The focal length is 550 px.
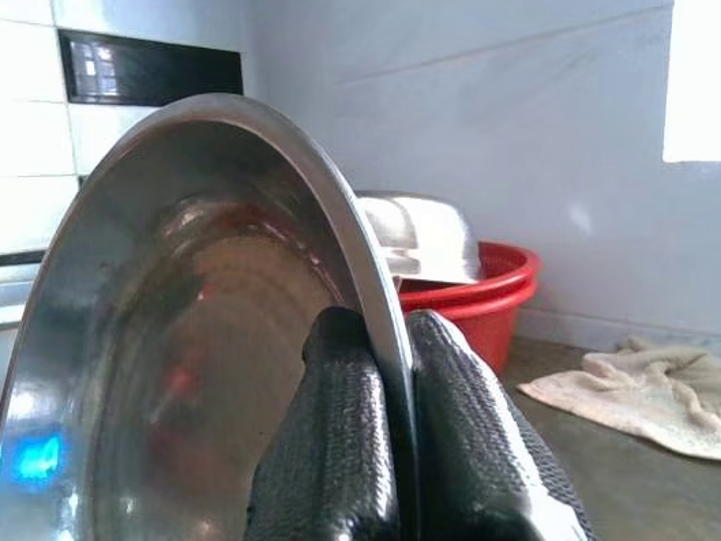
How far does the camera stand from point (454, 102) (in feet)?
2.226

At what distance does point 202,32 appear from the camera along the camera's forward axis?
2.847 ft

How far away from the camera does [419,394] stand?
7.5 cm

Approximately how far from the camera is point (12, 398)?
0.184m

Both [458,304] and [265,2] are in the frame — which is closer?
[458,304]

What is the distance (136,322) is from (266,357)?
71mm

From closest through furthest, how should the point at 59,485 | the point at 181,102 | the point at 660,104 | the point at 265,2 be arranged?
the point at 181,102, the point at 59,485, the point at 660,104, the point at 265,2

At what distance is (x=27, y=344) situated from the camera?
0.611 feet

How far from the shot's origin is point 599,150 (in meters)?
0.568

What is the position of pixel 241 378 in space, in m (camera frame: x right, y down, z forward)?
(-0.034, 0.030, 0.155)

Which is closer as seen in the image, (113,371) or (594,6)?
(113,371)

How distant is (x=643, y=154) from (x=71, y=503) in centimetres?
54.5

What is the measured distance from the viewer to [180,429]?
17.4 centimetres

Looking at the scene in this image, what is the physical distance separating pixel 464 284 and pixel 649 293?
220mm

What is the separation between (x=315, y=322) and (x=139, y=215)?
11.1 cm

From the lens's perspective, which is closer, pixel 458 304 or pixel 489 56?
pixel 458 304

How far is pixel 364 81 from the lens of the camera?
0.779 metres

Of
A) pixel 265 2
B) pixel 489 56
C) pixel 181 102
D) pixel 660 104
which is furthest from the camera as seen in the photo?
pixel 265 2

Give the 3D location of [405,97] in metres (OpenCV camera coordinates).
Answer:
(0.057, -0.225, 0.731)

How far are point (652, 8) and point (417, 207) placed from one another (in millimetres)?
286

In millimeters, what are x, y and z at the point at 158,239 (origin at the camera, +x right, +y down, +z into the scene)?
(-67, -10, 182)

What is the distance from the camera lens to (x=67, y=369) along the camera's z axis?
19.4 centimetres

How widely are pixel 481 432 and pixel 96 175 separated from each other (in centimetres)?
14.6
